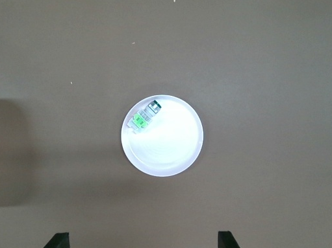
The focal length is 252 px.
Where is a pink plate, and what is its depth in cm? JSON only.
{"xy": [168, 145], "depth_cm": 58.0}
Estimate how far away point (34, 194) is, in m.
0.602
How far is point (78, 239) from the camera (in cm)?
61.3
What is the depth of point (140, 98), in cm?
57.3
